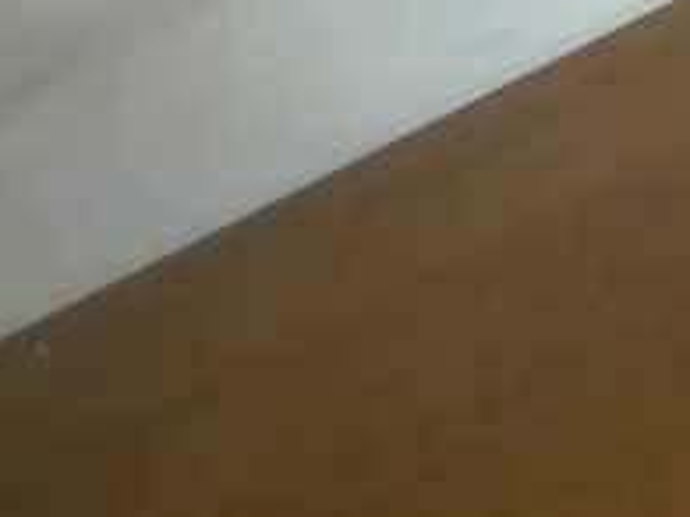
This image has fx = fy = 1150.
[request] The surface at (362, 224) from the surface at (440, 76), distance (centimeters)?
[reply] 10.4
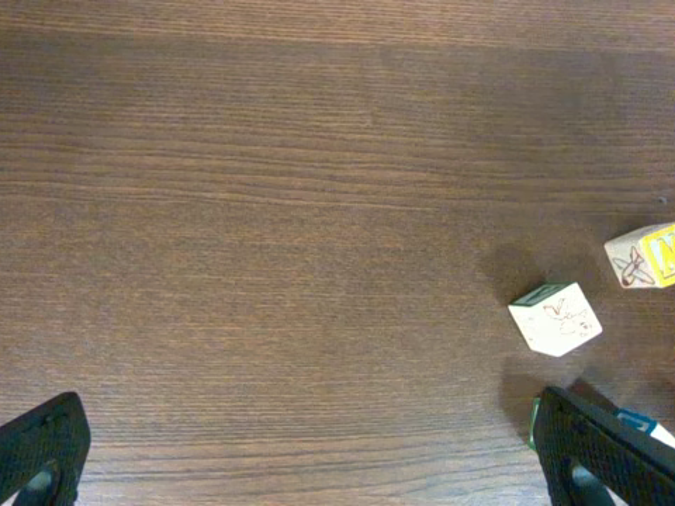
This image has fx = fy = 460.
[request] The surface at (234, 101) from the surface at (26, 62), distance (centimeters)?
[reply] 13.3
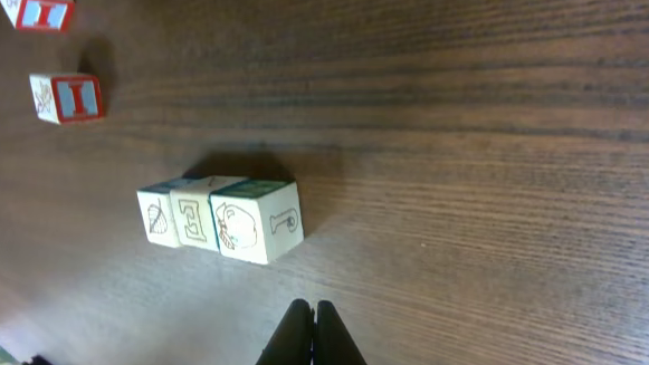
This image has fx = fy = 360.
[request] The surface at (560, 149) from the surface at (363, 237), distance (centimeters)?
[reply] 8.2
